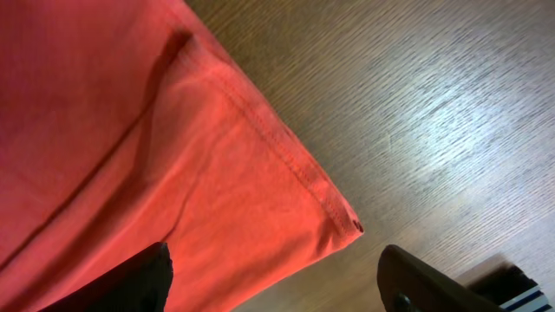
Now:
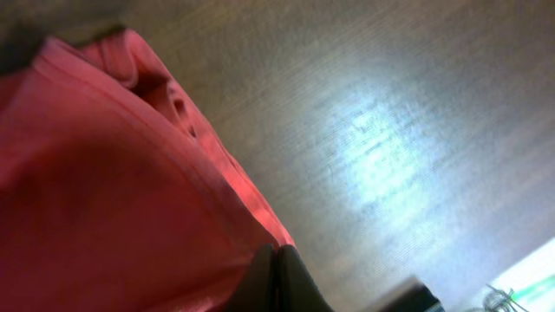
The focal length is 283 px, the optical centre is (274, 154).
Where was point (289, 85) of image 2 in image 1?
[337, 48]
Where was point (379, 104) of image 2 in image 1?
[442, 57]
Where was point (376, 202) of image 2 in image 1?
[446, 168]
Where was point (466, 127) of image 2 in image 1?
out of view
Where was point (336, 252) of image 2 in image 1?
[403, 224]
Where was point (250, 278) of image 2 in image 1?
on the gripper
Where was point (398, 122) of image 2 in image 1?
[467, 76]
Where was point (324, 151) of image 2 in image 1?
[381, 115]
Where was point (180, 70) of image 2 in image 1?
[230, 46]
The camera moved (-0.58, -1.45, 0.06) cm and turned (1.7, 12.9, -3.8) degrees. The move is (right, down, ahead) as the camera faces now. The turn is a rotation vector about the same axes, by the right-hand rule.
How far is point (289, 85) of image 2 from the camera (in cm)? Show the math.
In image 1: (337, 48)
Lens distortion: small
Without the rotation = (337, 48) rotated by (-1.7, -12.9, 3.8) degrees = (278, 62)
Parallax in y = 62 - 85 = -23 px
Pixels from centre = 62 - 154 = -92 px
Depth = (focal length * move down - pixels from centre * move ahead) / parallax = (283 * (-1.45) - (-92) * 0.06) / (-23) = (-410.35 - (-5.52)) / (-23) = -404.83 / (-23) = 17.6 cm
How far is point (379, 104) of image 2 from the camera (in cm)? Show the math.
In image 1: (442, 57)
Lens distortion: small
Without the rotation = (442, 57) rotated by (-1.7, -12.9, 3.8) degrees = (369, 83)
Parallax in y = 83 - 104 = -21 px
Pixels from centre = 83 - 154 = -71 px
Depth = (focal length * move down - pixels from centre * move ahead) / parallax = (283 * (-1.45) - (-71) * 0.06) / (-21) = (-410.35 - (-4.26)) / (-21) = -406.09 / (-21) = 19.3 cm
